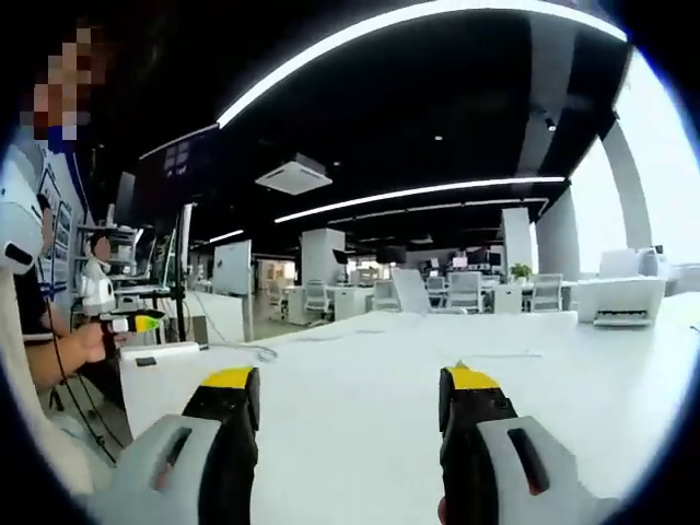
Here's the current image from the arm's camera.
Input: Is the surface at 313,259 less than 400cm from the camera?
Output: nope
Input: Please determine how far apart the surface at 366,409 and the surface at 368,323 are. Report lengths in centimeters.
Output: 65.6cm
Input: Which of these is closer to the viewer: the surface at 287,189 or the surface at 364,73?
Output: the surface at 364,73
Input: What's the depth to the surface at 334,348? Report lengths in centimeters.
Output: 59.6cm
